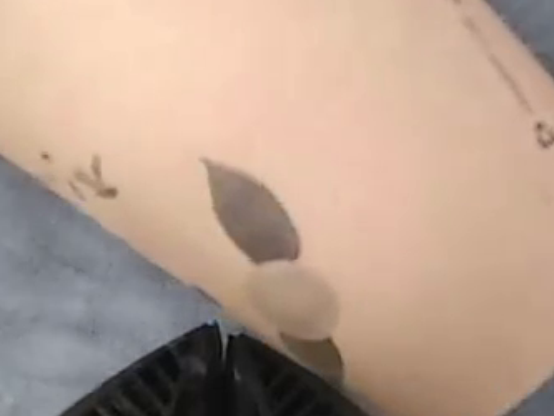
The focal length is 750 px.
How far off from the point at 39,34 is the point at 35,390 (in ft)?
0.240

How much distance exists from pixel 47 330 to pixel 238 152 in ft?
0.217

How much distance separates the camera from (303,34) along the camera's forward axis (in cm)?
9.6

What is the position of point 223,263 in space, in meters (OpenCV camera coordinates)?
(-0.008, 0.008, 0.109)

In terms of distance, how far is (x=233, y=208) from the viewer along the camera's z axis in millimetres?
103

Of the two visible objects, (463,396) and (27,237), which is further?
(27,237)

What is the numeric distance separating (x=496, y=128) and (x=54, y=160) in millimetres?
62

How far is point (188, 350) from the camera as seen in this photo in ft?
0.401

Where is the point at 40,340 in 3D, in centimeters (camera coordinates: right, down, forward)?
(-4.5, 2.5, 14.3)

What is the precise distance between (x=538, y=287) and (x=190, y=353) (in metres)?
0.055

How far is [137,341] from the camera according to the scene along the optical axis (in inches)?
5.62

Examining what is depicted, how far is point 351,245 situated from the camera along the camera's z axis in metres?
0.103

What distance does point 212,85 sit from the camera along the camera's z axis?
97 millimetres

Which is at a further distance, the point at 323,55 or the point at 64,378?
the point at 64,378

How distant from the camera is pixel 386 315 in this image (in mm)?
107

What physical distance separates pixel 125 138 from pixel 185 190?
0.42 inches

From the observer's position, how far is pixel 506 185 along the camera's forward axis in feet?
0.331

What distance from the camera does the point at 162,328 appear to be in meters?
0.143

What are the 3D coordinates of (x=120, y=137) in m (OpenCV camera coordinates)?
(-0.021, -0.009, 0.101)

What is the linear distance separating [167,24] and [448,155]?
0.131 ft

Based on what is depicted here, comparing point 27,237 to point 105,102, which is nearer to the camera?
point 105,102
